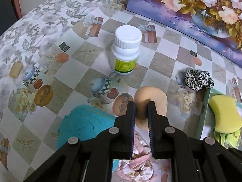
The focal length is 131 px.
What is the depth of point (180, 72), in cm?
33.5
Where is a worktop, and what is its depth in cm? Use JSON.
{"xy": [161, 61], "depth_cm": 34.4}
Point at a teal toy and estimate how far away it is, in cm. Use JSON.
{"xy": [84, 123], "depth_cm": 14.0}
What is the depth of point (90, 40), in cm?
33.5
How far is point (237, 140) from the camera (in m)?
0.21
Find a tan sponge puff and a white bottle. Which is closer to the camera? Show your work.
Tan sponge puff: pixel (159, 98), depth ≈ 13.1 cm
White bottle: pixel (126, 50), depth ≈ 23.6 cm
Comparison: 13.1 < 23.6
Closer to the camera: tan sponge puff
